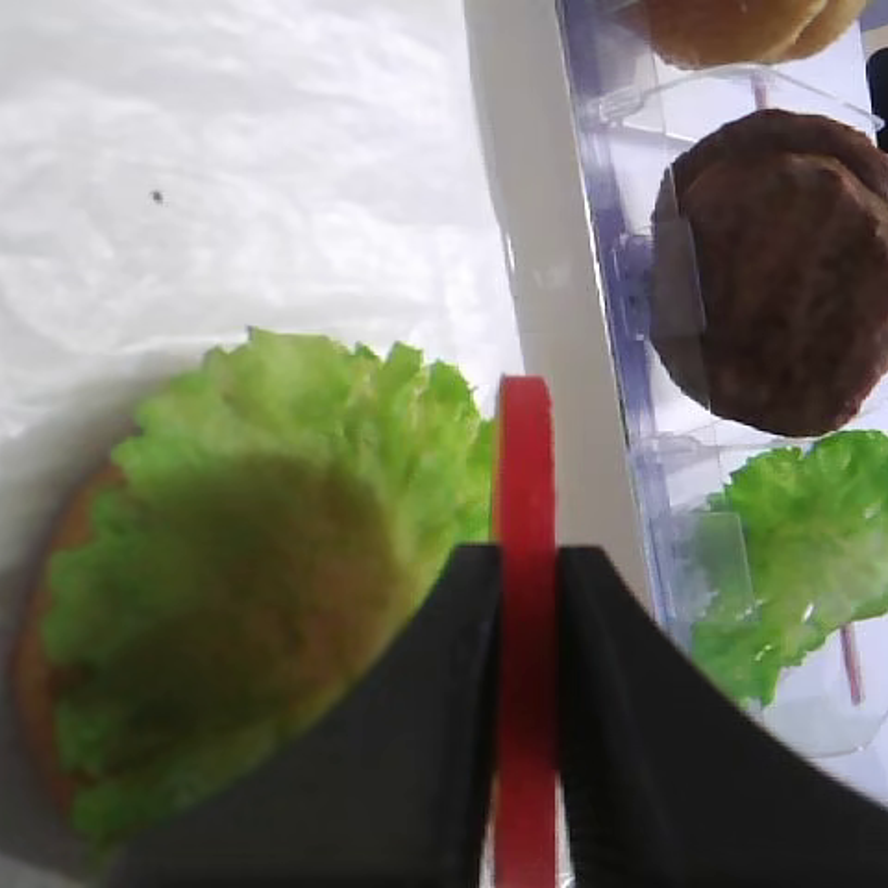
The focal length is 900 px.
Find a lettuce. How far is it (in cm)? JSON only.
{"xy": [248, 557], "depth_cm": 16.7}
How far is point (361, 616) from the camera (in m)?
0.18
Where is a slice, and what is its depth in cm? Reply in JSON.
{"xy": [526, 481], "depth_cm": 11.6}
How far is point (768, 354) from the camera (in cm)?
29.6
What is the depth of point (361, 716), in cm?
7.6
